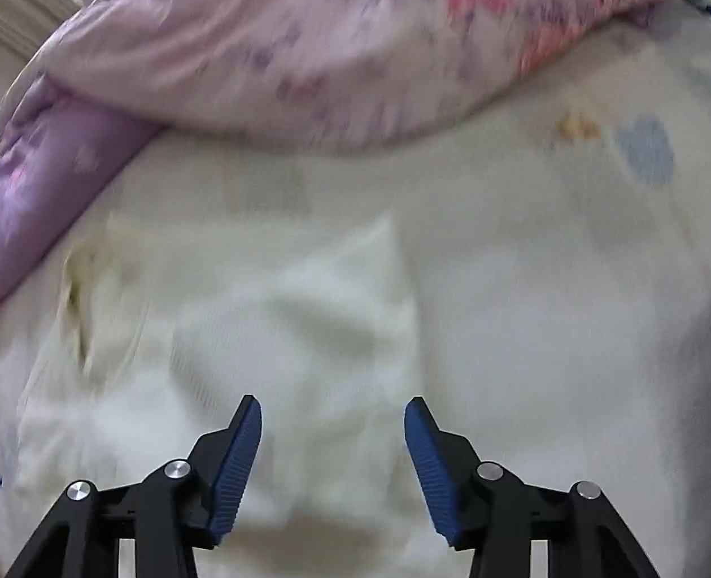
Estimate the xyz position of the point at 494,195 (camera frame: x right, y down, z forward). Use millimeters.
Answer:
(104, -71, 239)

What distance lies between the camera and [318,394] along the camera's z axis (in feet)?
0.644

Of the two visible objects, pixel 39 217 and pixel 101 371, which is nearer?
pixel 101 371

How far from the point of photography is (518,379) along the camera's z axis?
20.1 cm

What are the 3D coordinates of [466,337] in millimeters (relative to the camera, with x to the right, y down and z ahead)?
(73, 30, 219)

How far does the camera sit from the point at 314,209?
0.866 ft

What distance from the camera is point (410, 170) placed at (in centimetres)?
26.1

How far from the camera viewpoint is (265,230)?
0.870 feet

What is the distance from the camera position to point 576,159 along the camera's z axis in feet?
0.744

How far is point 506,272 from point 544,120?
0.148 metres

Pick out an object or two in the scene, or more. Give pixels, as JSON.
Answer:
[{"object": "garment", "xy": [285, 334]}]

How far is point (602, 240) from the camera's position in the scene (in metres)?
0.206

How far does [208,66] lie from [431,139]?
0.196 metres

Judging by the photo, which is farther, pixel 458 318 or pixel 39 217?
pixel 39 217

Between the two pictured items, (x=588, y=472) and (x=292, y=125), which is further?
(x=292, y=125)

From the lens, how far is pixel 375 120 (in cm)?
25.7

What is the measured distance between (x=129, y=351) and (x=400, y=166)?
26.9 cm

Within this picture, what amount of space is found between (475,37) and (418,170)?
0.129m
